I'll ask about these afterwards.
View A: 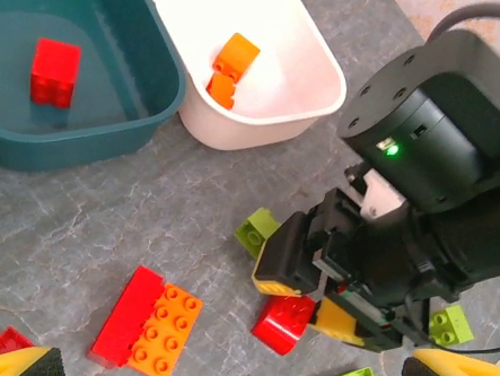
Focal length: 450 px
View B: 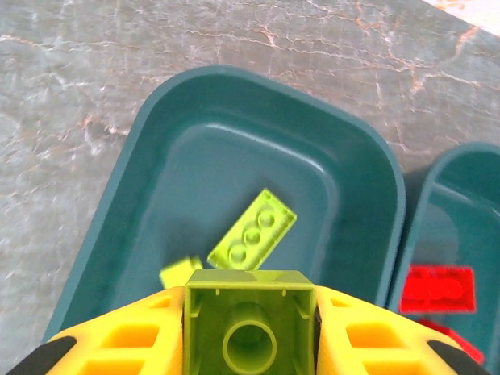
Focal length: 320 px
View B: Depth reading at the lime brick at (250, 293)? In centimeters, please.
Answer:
It's about 8.1 centimetres away.
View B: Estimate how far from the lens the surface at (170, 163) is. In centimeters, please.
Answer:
Its depth is about 22.5 centimetres.
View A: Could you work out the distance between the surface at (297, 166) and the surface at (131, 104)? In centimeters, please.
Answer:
The distance is about 17.0 centimetres.
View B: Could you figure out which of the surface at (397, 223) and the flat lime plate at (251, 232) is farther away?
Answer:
I think the flat lime plate at (251, 232).
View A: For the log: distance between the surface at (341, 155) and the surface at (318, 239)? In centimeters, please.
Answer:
It comes to 21.7 centimetres.
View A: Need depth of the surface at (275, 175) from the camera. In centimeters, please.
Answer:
The camera is 42.8 centimetres from the surface at (275, 175).
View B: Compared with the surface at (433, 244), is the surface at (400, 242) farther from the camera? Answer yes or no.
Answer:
No.
